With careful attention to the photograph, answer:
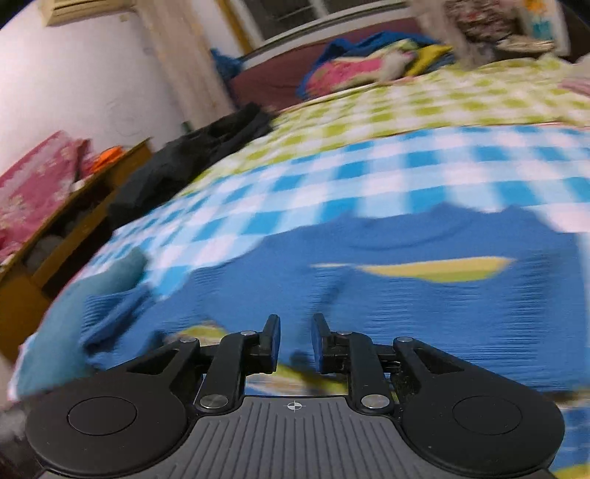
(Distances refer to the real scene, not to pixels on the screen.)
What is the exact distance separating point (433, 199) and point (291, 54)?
2.020 m

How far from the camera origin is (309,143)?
604mm

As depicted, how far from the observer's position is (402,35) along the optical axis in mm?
1274

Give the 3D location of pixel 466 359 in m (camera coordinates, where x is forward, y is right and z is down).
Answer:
(0.131, 0.100, 0.061)

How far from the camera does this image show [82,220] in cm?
99.7

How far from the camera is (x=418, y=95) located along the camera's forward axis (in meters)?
0.641

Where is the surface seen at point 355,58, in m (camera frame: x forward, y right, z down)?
(1.390, 0.381, -1.248)

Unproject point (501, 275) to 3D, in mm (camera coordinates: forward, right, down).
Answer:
(159, 149, 14)

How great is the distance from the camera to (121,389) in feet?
0.179

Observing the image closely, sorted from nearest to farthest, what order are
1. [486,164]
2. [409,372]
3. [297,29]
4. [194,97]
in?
1. [409,372]
2. [486,164]
3. [297,29]
4. [194,97]

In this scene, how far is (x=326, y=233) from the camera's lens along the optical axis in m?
0.295

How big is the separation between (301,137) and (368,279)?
1.812 feet

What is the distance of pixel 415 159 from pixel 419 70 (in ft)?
4.443

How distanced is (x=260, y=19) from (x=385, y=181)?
2.481 meters

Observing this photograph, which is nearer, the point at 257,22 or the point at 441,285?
the point at 441,285

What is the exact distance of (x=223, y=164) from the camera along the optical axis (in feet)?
2.536

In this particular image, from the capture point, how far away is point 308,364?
17.7cm

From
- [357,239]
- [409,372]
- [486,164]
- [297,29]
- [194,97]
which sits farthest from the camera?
[194,97]

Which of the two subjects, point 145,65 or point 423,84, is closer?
point 423,84

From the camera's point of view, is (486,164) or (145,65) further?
(145,65)

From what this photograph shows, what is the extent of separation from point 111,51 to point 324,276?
2.548 m

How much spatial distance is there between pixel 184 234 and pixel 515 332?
50.0 cm

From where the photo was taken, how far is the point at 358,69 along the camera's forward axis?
4.379ft
